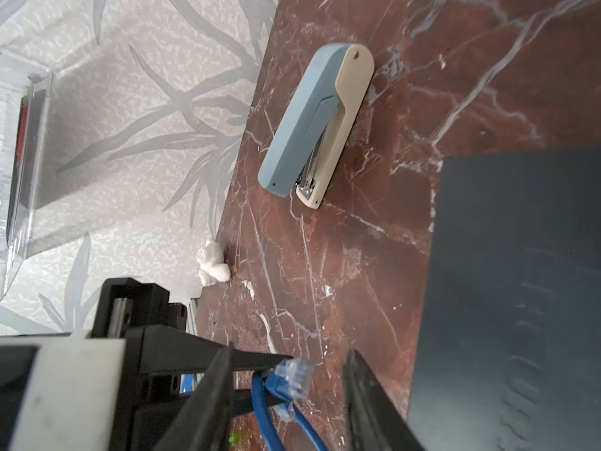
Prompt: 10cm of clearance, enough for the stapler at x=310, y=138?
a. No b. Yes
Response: b. Yes

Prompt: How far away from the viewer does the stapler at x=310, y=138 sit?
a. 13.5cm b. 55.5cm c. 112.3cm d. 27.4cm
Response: d. 27.4cm

